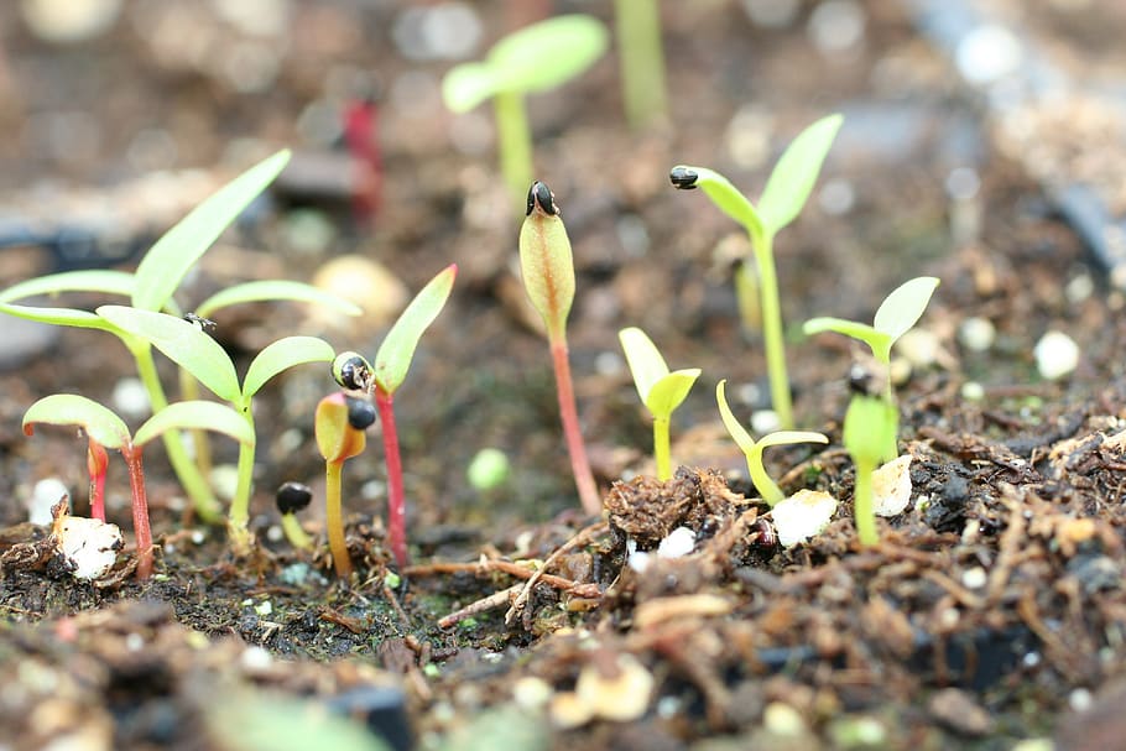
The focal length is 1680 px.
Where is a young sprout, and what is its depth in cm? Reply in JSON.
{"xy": [554, 312], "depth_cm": 12.0}
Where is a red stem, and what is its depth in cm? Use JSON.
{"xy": [394, 479], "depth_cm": 11.9}
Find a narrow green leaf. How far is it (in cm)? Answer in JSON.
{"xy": [275, 296], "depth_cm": 11.8}
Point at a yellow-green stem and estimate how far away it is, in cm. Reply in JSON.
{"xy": [773, 328], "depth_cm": 12.5}
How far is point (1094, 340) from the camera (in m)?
0.134
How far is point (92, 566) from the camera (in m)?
0.112
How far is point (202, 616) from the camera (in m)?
0.113
